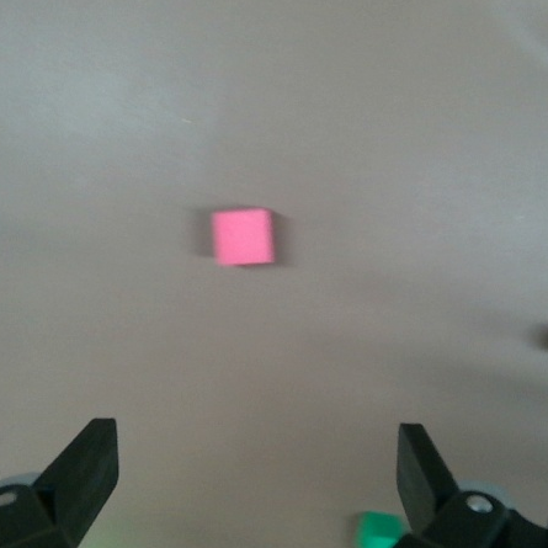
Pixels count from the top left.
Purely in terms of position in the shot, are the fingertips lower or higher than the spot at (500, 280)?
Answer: In the shot, the fingertips appear lower than the spot at (500, 280).
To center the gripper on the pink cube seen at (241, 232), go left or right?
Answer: It's left for the pink cube seen at (241, 232).
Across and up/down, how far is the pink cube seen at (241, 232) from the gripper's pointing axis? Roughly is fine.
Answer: It's 0.04 m left and 0.07 m up.
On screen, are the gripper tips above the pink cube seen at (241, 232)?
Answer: No.
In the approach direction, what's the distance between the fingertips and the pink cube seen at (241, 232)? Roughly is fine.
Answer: Approx. 0.38 m.
